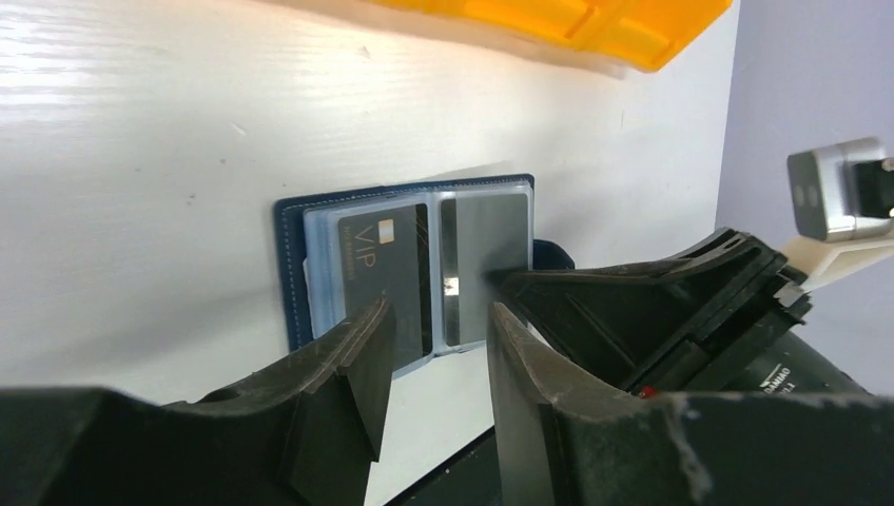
The sideways correction needed to align the end effector with the black VIP card at pixel <383, 236> is three centimetres left.
Ignoring sideways offset, the black VIP card at pixel <383, 236> is ahead of the fingertips along the gripper's pointing direction by six centimetres.
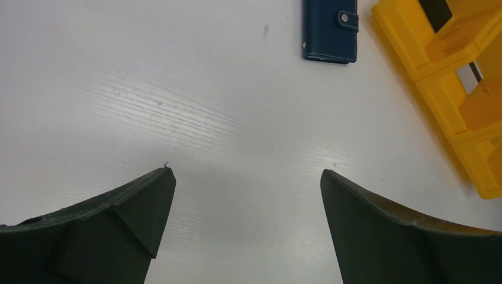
The sideways correction needed to align the end effector with the navy card holder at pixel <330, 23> is ten centimetres right.
Ignoring sideways offset, the navy card holder is ahead of the fingertips along the gripper's pointing direction by twenty-four centimetres.
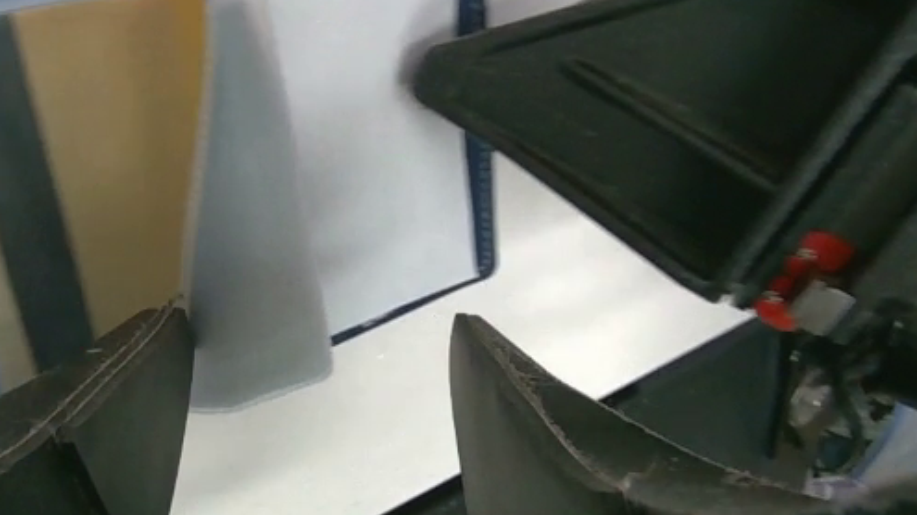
The sideways correction needed to align the end effector with the beige credit card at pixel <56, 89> is five centimetres left.
Ignoring sideways offset, the beige credit card is ahead of the fingertips along the gripper's pointing direction by three centimetres.
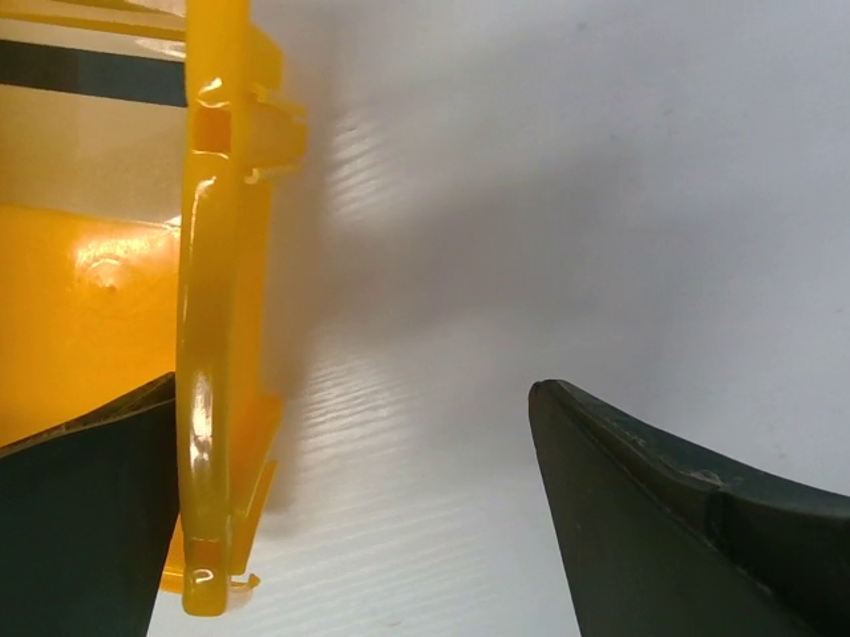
The sideways correction needed to align the end effector with the beige credit card is nine centimetres left.
Ignoring sideways offset, the beige credit card is ahead of the fingertips along the gripper's pointing direction by eight centimetres.
